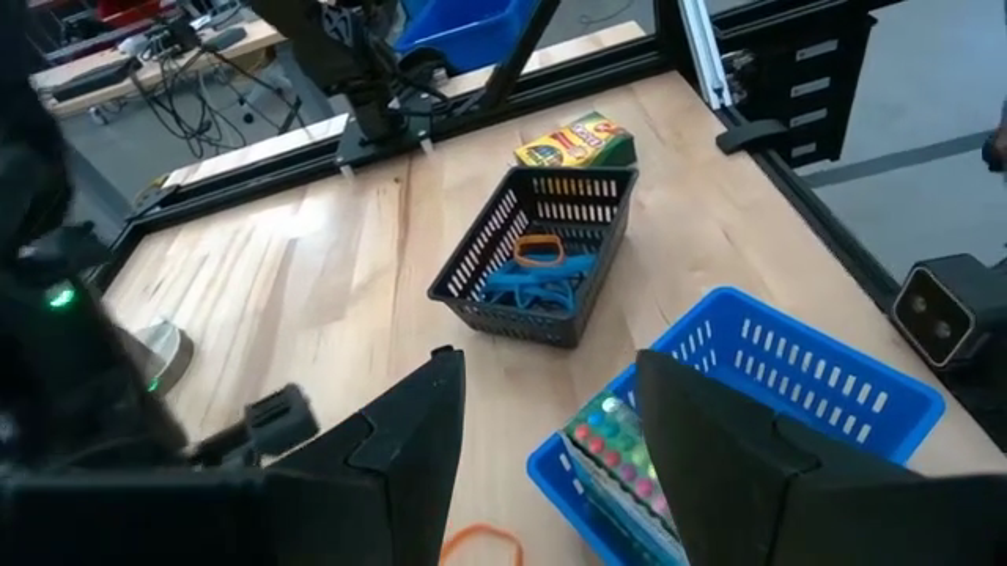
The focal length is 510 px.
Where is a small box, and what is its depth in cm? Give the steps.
Pixel: (592, 142)
Edges: (537, 139), (633, 139)
Size in the image = 633 - 537 = 96 px
True size ≈ 9.6 cm
Distance from the camera = focal length · true size / size in the image = 510 · 9.6 / 96 = 51.0 cm
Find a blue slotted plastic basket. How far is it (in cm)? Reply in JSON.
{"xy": [735, 338], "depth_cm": 29.6}
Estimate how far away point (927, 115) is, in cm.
162.2
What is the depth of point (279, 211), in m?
0.622
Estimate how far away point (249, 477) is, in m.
0.037
